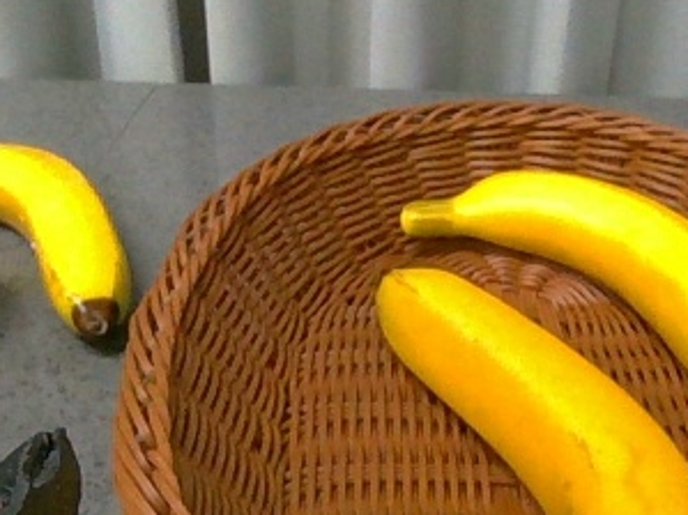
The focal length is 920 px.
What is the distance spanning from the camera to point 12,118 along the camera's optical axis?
58.7cm

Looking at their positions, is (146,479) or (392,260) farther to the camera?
(392,260)

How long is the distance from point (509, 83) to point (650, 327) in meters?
0.335

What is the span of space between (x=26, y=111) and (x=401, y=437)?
397 mm

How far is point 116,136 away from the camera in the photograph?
1.851 ft

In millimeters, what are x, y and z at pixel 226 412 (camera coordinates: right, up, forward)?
(-37, -48, 287)

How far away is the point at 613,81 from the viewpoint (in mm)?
647

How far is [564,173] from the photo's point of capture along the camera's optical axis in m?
0.420

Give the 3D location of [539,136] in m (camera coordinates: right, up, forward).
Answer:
(0.089, 0.055, 0.418)

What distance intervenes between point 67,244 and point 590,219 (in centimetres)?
21.8

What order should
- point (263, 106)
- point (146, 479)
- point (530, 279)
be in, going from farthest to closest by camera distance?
1. point (263, 106)
2. point (530, 279)
3. point (146, 479)

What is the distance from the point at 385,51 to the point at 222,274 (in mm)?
361

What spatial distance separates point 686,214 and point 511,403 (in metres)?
0.165

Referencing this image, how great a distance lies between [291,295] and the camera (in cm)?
35.5

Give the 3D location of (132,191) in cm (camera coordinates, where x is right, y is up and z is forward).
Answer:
(-11.5, 3.6, 49.9)

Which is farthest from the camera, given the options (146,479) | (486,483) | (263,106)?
(263,106)

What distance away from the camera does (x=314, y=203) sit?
0.373 m

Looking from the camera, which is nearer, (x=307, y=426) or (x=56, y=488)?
(x=56, y=488)

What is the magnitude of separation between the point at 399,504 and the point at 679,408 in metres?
0.110

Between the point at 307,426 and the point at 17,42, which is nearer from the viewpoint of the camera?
the point at 307,426

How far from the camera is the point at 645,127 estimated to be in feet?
1.346

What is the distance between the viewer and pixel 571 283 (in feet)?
1.251

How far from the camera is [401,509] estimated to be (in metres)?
0.281
